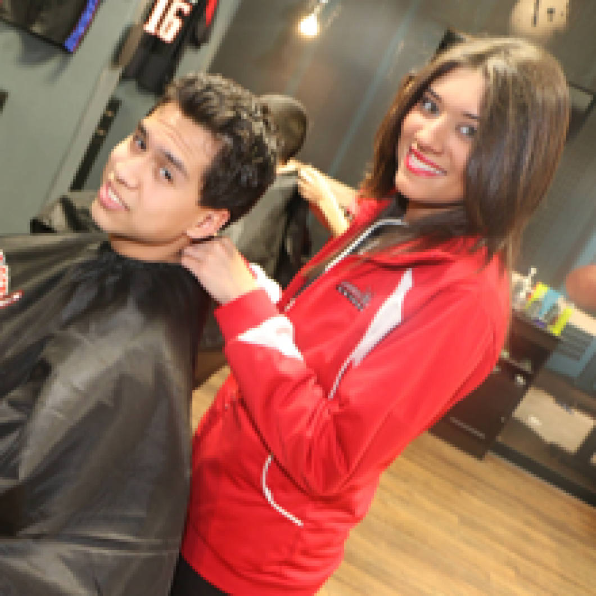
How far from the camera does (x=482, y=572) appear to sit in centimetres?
329

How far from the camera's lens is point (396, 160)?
1.33 metres

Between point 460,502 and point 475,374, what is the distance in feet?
10.7

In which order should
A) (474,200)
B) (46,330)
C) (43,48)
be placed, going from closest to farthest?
(474,200) → (46,330) → (43,48)

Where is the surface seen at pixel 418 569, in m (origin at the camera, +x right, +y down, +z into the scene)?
(0.60, 1.35, 3.07)

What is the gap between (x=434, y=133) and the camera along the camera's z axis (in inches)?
41.0

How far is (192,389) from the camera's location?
4.15 ft

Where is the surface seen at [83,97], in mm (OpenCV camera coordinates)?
(-1187, -1109, 3412)

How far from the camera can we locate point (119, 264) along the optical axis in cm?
132

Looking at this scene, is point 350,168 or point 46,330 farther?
point 350,168

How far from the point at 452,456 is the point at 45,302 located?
394 centimetres

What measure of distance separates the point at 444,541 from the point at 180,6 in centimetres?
346

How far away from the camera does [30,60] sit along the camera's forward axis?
314 centimetres

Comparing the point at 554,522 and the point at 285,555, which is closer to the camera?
the point at 285,555

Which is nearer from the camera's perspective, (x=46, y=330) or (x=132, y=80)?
(x=46, y=330)

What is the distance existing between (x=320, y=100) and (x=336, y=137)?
0.28m

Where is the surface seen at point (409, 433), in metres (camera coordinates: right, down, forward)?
(0.17, 0.21, 0.95)

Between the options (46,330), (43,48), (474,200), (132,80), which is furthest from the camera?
(132,80)

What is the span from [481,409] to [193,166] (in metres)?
4.09

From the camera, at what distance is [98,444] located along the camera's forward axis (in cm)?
101

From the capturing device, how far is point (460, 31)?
4.21m

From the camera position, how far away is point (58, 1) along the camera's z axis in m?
2.99

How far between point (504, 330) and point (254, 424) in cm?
45
